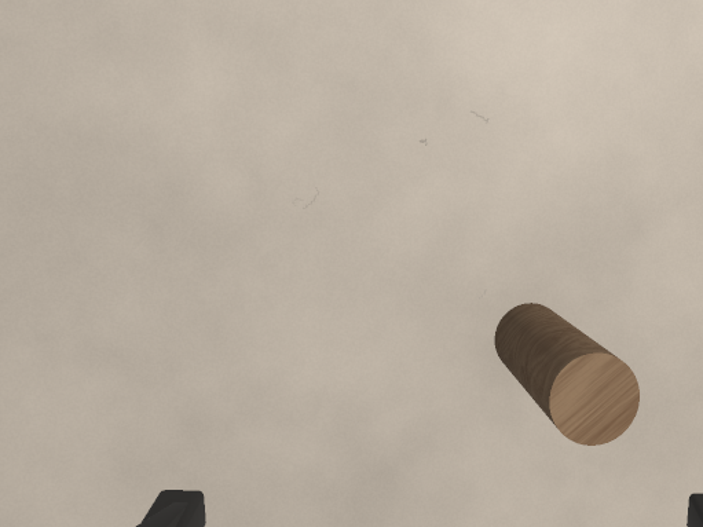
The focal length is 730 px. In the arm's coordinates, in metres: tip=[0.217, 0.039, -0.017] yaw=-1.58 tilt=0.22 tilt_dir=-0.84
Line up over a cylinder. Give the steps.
Cylinder: at (568, 374)
Spot straight below the gripper: (406, 391)
Offset right in the picture ≈ 0.035 m
Offset up in the picture ≈ 0.023 m
Picture right, in the arm's axes = (cos(yaw), sin(yaw)) = (cos(-1.58), sin(-1.58)) = (-0.009, -1.000)
Picture up, in the arm's axes = (-sin(yaw), cos(yaw)) = (1.000, -0.009)
Move = offset right · picture right + offset up · picture up = 0.035 · (-0.009, -1.000) + 0.023 · (1.000, -0.009) = (0.023, -0.035) m
Target = tip + move = (0.217, 0.039) + (0.023, -0.035) = (0.240, 0.004) m
Length of the move = √(0.023² + (-0.035)²) = 0.042 m
Lined up already (within 0.02 m)? 0.042 ≥ 0.02, so no
